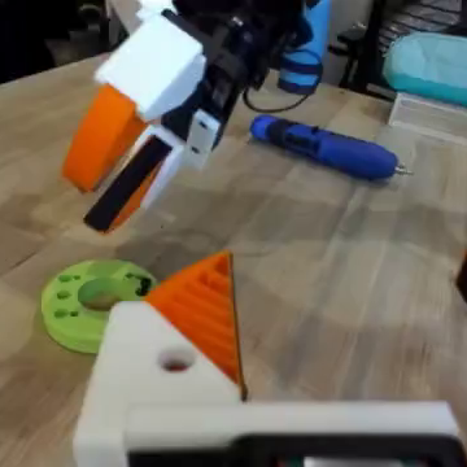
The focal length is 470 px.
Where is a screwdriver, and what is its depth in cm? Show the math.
Pixel: (354, 156)
Edge pixels: (250, 128), (410, 172)
Apparent size = √((410 - 250)² + (172 - 128)²) = 166 px
True size ≈ 23.9 cm
Distance = focal length · true size / apparent size = 470 · 23.9 / 166 = 67.7 cm
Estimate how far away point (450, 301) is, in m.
0.455
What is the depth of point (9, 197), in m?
0.485
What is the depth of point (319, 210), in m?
0.558
